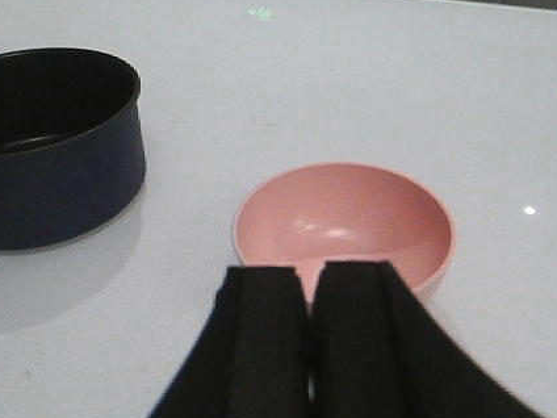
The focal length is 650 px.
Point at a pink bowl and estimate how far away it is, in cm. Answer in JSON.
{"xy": [314, 216], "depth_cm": 45.1}
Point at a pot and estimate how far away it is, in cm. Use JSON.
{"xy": [16, 164], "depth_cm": 41.4}
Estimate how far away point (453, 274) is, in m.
0.436
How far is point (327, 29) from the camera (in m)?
0.803
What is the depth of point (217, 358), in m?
0.084
